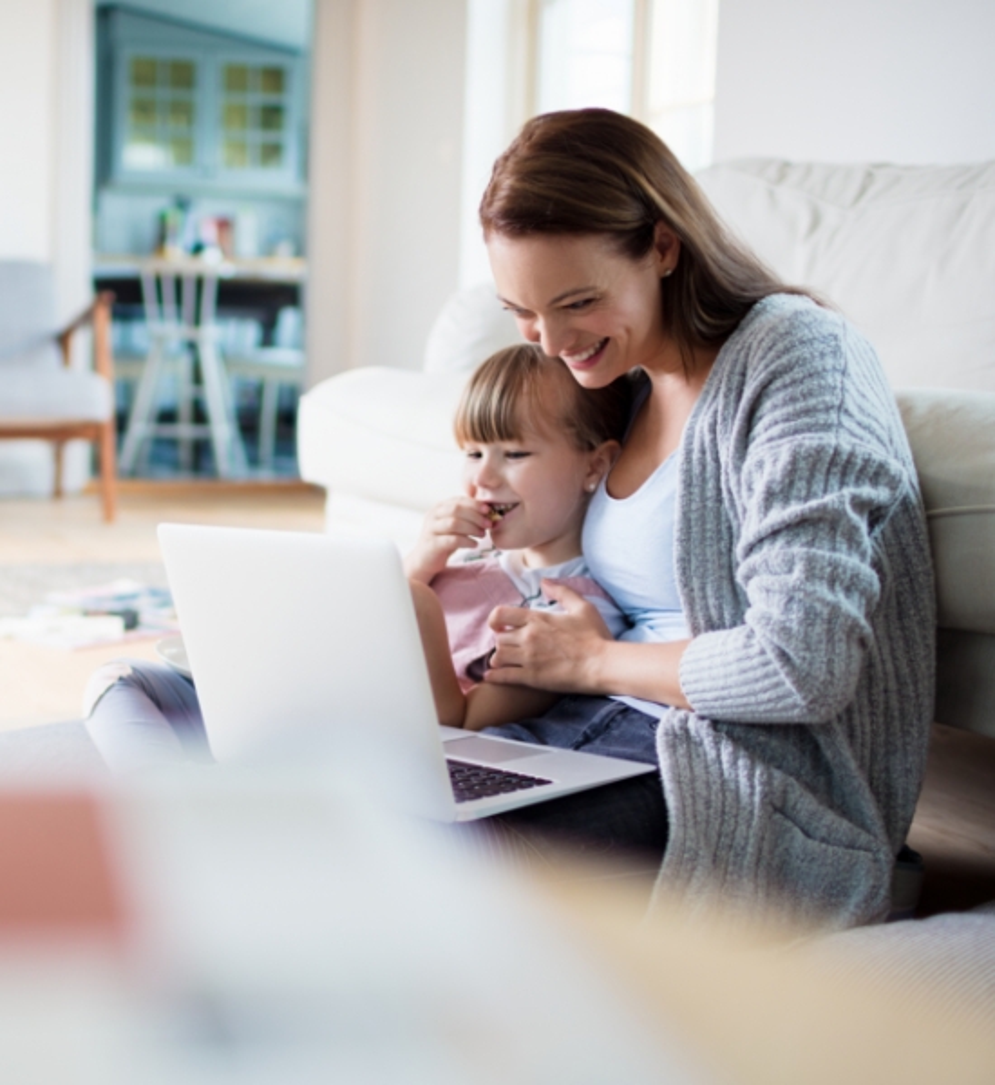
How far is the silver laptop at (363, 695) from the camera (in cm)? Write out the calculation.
Endpoints: (183, 639), (652, 766)
Real size ≈ 38.3 cm
Size in pixels = √((652 - 183)² + (766 - 639)²) = 486 px
Focal length ≈ 1360 px
Distance = focal length · real size / size in pixels = 1360 · 38.3 / 486 = 107.2 cm
